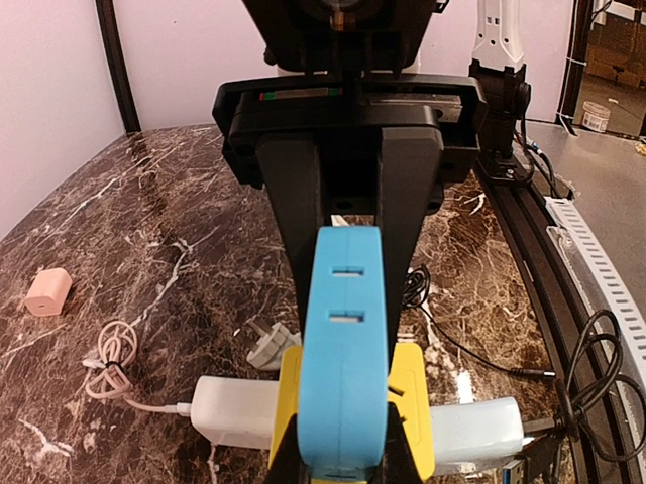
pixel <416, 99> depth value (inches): 4.3
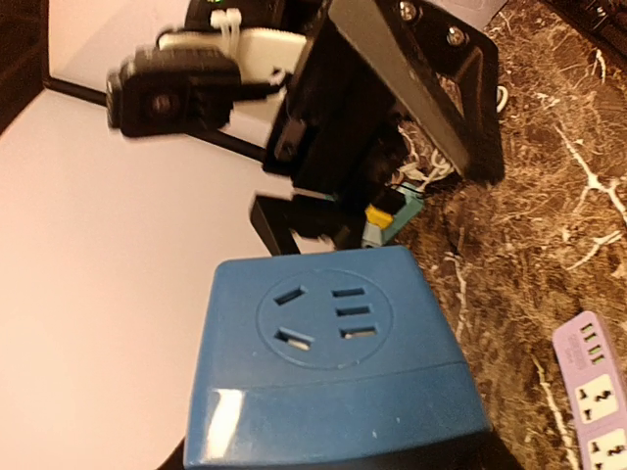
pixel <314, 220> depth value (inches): 7.1
